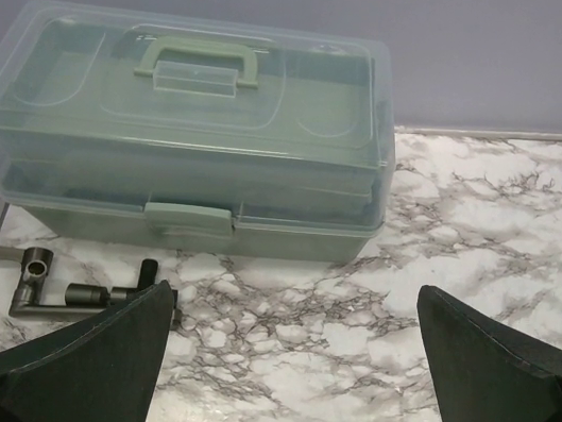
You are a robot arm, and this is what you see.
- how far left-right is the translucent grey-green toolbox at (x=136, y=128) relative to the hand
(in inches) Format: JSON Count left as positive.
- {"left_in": 6.1}
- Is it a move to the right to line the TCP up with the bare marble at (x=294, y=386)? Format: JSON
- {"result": false}
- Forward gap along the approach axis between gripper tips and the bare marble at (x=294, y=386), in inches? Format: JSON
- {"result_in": 4.0}
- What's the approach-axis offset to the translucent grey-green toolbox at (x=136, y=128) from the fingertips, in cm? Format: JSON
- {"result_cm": 24.3}
